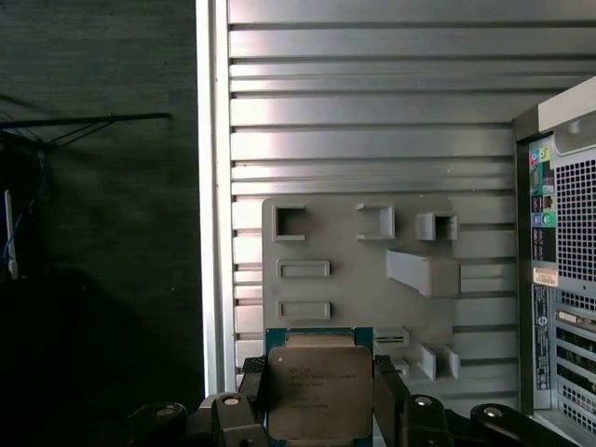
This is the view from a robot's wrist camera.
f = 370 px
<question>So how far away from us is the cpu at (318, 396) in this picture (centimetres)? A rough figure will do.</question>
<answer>Somewhere near 15 cm.</answer>
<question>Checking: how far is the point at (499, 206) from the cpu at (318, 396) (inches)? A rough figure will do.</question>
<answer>Somewhere around 15 in.</answer>
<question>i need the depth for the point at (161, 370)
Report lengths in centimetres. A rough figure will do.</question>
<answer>Approximately 126 cm.</answer>
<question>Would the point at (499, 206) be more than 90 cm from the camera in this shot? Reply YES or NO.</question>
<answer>NO.</answer>
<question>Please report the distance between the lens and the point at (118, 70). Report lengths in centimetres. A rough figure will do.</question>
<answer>About 127 cm from the camera.</answer>
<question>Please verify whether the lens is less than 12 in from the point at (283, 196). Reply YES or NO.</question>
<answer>NO.</answer>
